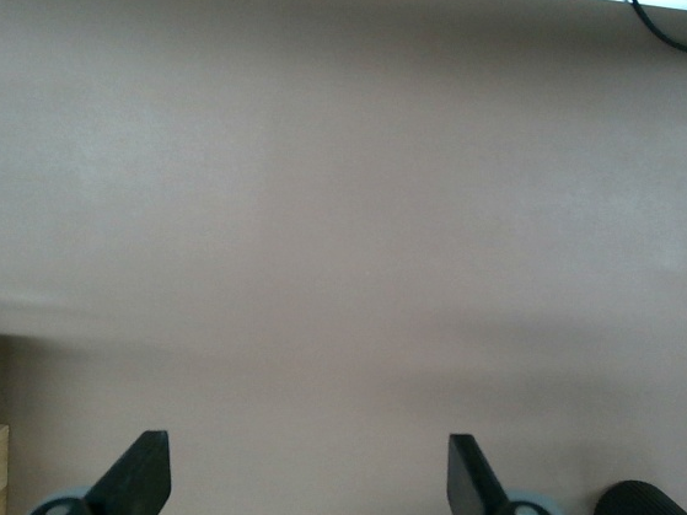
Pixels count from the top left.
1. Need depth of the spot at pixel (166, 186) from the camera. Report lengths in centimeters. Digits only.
52.6
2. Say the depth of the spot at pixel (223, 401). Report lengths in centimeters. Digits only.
54.1
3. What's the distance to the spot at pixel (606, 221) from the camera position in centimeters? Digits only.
53.4
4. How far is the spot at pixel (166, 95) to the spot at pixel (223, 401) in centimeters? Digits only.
34.6
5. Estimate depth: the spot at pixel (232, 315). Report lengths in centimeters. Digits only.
53.5
